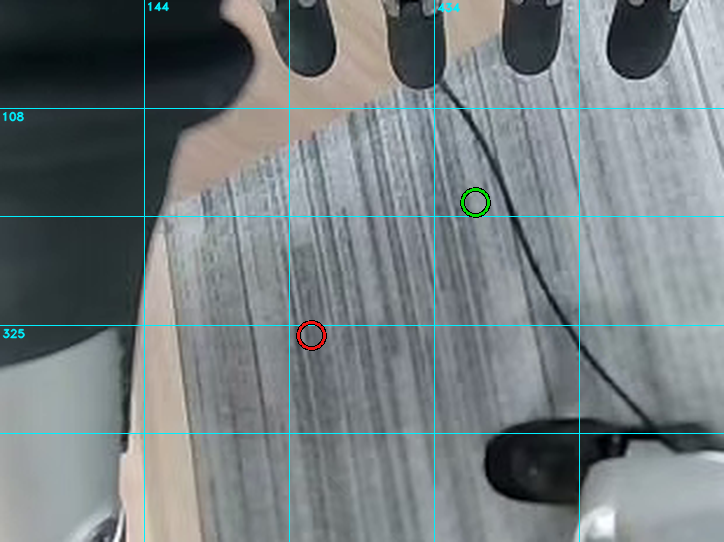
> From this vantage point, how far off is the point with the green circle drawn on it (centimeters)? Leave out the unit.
64.3
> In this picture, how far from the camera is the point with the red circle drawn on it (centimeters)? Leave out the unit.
68.7
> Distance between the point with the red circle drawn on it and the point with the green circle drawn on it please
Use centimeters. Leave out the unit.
19.5
